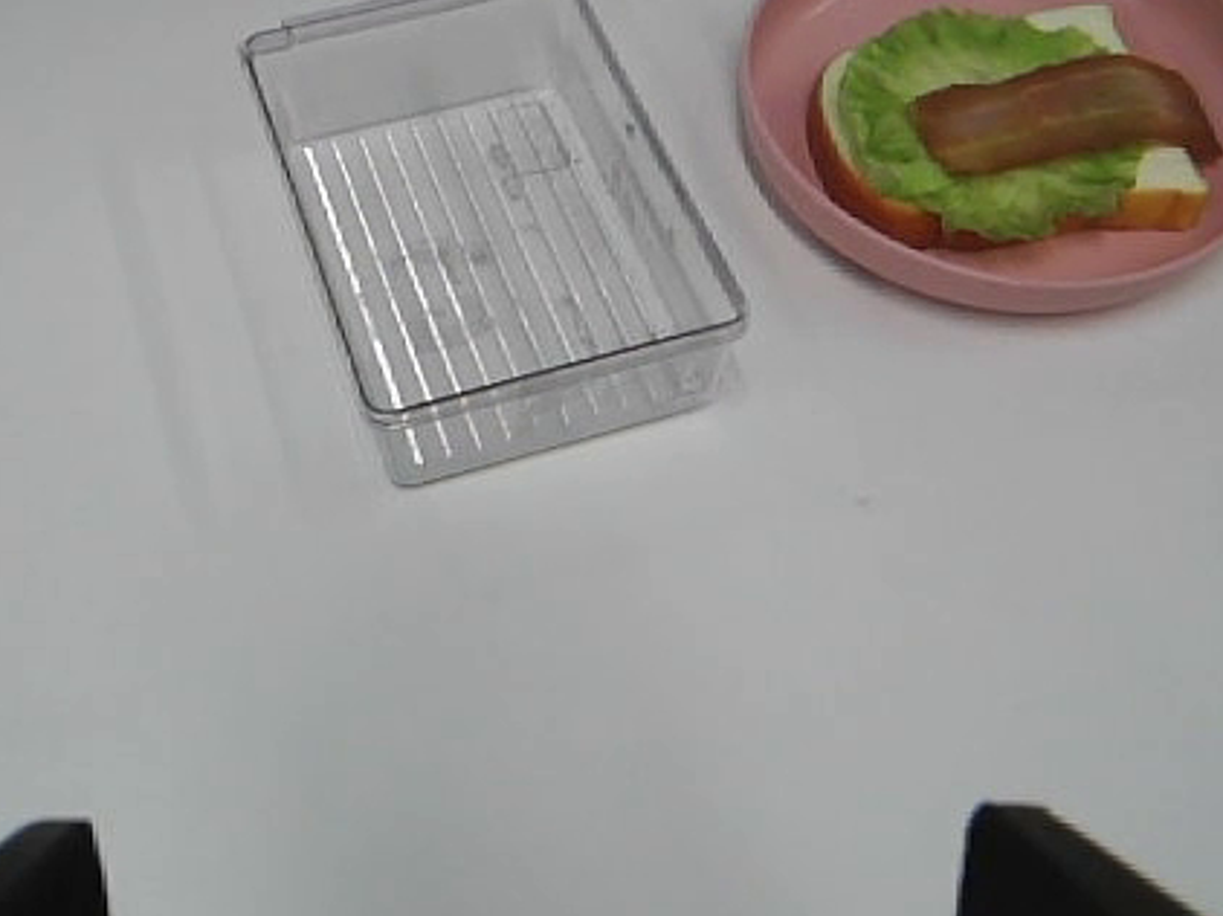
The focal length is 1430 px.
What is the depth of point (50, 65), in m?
0.601
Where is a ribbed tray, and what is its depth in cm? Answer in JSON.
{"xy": [491, 224], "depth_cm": 55.6}
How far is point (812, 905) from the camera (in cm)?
41.6
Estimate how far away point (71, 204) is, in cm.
56.0
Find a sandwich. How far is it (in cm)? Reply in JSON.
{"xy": [1012, 131], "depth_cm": 53.6}
